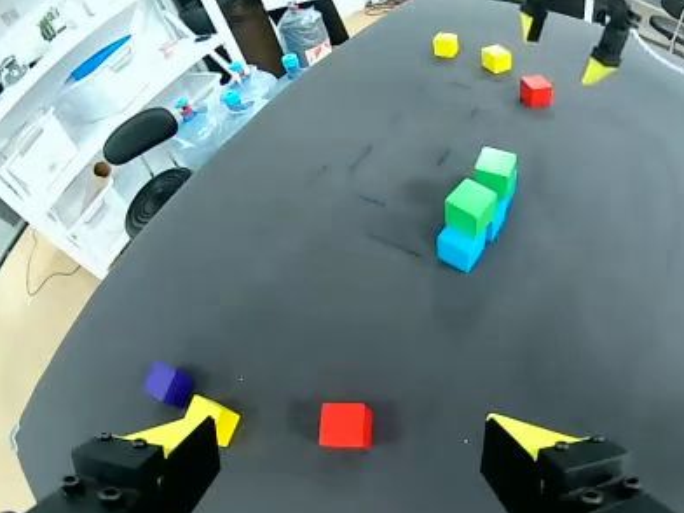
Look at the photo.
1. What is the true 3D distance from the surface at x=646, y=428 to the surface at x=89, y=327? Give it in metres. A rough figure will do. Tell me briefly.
Around 0.58 m.
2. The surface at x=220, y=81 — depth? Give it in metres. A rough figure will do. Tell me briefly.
1.73 m, roughly.
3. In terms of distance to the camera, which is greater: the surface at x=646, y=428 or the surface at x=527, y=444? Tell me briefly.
The surface at x=646, y=428 is deeper.
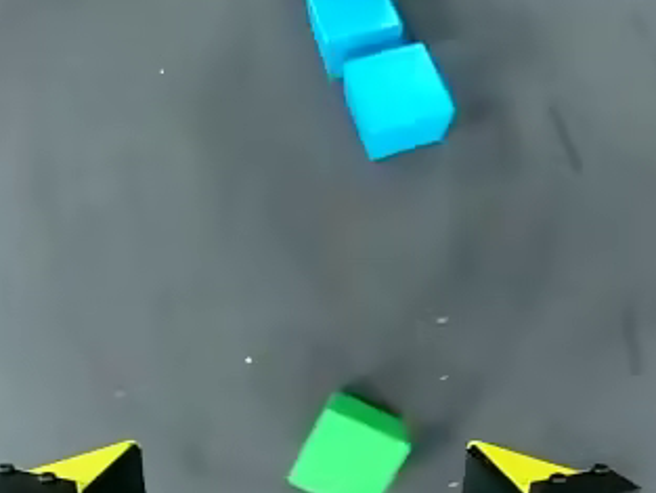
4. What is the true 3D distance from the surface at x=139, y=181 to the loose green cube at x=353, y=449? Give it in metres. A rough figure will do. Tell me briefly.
Around 0.14 m.
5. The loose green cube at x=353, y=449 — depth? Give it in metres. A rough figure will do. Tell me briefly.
0.13 m, roughly.
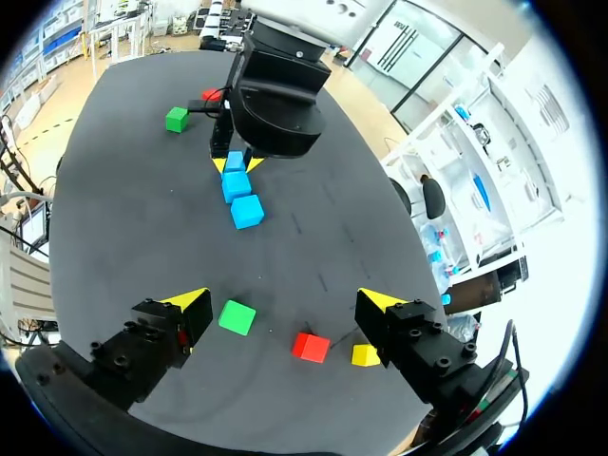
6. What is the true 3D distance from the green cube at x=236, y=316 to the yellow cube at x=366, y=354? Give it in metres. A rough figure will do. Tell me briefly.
Around 0.18 m.
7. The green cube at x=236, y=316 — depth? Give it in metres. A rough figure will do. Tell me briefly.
0.18 m, roughly.
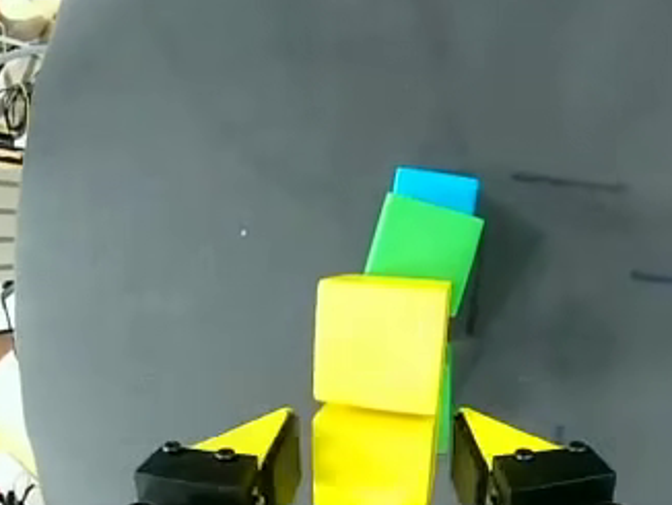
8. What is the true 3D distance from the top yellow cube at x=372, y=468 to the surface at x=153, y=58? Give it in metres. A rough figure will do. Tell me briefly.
Around 0.24 m.
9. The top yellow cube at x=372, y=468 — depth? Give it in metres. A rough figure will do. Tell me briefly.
0.10 m, roughly.
